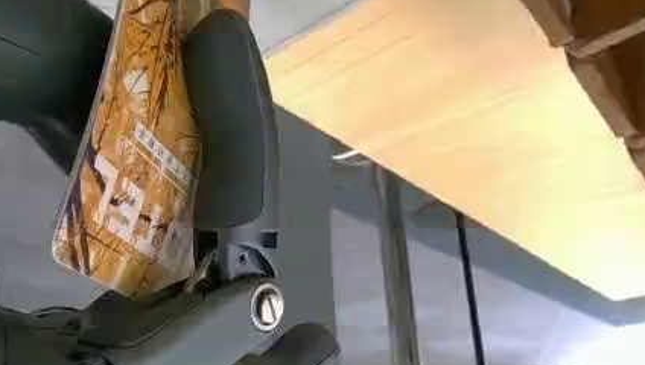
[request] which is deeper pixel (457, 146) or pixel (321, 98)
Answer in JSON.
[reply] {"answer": "pixel (457, 146)"}
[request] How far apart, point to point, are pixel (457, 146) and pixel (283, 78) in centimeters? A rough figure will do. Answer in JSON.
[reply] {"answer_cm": 10}
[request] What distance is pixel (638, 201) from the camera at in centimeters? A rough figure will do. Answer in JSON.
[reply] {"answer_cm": 40}
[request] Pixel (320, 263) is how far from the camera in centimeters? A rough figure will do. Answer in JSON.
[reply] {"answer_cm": 139}
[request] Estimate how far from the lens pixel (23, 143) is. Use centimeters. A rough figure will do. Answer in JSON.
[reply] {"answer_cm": 174}
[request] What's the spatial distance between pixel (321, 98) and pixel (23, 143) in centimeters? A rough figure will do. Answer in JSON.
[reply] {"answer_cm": 168}
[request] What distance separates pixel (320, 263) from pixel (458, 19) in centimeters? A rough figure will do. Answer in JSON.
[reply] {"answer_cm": 117}
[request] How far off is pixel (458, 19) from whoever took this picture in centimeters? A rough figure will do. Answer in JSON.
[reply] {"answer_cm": 24}
